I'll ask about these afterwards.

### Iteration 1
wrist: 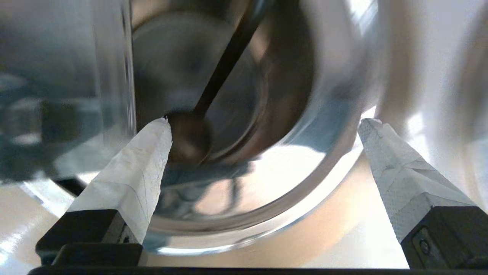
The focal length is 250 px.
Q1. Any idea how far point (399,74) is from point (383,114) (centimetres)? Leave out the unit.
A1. 3.5

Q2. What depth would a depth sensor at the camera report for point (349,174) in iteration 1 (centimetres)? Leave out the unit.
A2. 19.4

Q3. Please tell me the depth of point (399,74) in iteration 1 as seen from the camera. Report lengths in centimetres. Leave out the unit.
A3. 19.7


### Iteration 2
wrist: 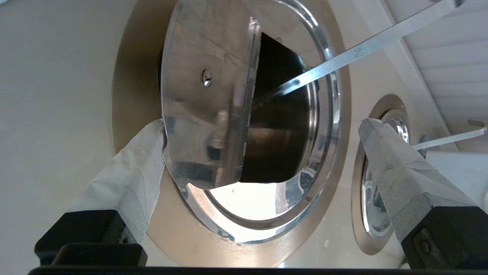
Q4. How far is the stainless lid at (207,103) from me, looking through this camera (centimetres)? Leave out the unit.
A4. 18.1

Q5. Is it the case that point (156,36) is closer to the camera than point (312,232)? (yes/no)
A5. Yes

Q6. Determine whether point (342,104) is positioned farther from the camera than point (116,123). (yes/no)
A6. Yes

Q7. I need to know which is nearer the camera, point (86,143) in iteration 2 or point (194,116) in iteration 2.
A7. point (86,143) in iteration 2

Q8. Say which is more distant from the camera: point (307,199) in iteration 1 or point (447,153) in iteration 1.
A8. point (447,153) in iteration 1

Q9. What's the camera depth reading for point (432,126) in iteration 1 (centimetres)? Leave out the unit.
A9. 21.0

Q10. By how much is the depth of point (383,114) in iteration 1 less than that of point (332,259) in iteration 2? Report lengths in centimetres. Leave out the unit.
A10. 15.5

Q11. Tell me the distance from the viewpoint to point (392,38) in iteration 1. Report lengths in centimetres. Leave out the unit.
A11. 19.0

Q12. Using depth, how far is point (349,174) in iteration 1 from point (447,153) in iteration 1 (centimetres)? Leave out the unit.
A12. 10.1

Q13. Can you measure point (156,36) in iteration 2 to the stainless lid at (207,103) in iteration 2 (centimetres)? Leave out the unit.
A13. 5.5

